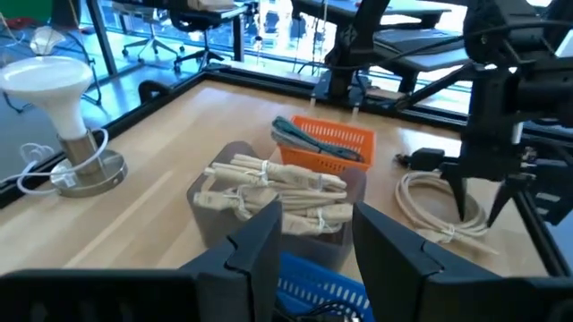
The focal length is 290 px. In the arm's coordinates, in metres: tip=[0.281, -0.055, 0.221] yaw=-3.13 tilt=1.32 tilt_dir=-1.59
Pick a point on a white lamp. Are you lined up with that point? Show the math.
White lamp: pixel (48, 80)
Where the gripper would land if it went straight down: below the picture
Gap right in the picture ≈ -0.285 m
Gap up in the picture ≈ 0.251 m
Picture right, in the arm's axes = (cos(yaw), sin(yaw)) = (cos(-3.13), sin(-3.13)) = (-1.000, -0.012)
Picture up, in the arm's axes = (-sin(yaw), cos(yaw)) = (0.012, -1.000)
Move = gap right × picture right + gap up × picture up = -0.285 × (-1.000, -0.012) + 0.251 × (0.012, -1.000) = (0.288, -0.248) m
Target = tip + move = (0.281, -0.055) + (0.288, -0.248) = (0.569, -0.303) m
Distance to move = √(0.288² + (-0.248)²) = 0.380 m
Lined up (within 0.02 m)? 0.380 ≥ 0.02, so no
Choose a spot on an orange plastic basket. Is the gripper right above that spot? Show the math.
Orange plastic basket: pixel (353, 138)
Where the gripper would land if it went straight down: below the picture
Gap right in the picture ≈ 0.126 m
Gap up in the picture ≈ 0.379 m
Picture right, in the arm's axes = (cos(yaw), sin(yaw)) = (cos(-3.13), sin(-3.13)) = (-1.000, -0.012)
Picture up, in the arm's axes = (-sin(yaw), cos(yaw)) = (0.012, -1.000)
Move = gap right × picture right + gap up × picture up = 0.126 × (-1.000, -0.012) + 0.379 × (0.012, -1.000) = (-0.121, -0.381) m
Target = tip + move = (0.281, -0.055) + (-0.121, -0.381) = (0.160, -0.436) m
Distance to move = √((-0.121)² + (-0.381)²) = 0.400 m
Lined up (within 0.02 m)? 0.400 ≥ 0.02, so no
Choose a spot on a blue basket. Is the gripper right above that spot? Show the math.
Blue basket: pixel (311, 285)
Where the gripper would land if it went straight down: below the picture
Gap right in the picture ≈ 0.035 m
Gap up in the picture ≈ 0.092 m
Picture right, in the arm's axes = (cos(yaw), sin(yaw)) = (cos(-3.13), sin(-3.13)) = (-1.000, -0.012)
Picture up, in the arm's axes = (-sin(yaw), cos(yaw)) = (0.012, -1.000)
Move = gap right × picture right + gap up × picture up = 0.035 × (-1.000, -0.012) + 0.092 × (0.012, -1.000) = (-0.034, -0.092) m
Target = tip + move = (0.281, -0.055) + (-0.034, -0.092) = (0.247, -0.147) m
Distance to move = √((-0.034)² + (-0.092)²) = 0.098 m
Lined up (within 0.02 m)? 0.098 ≥ 0.02, so no
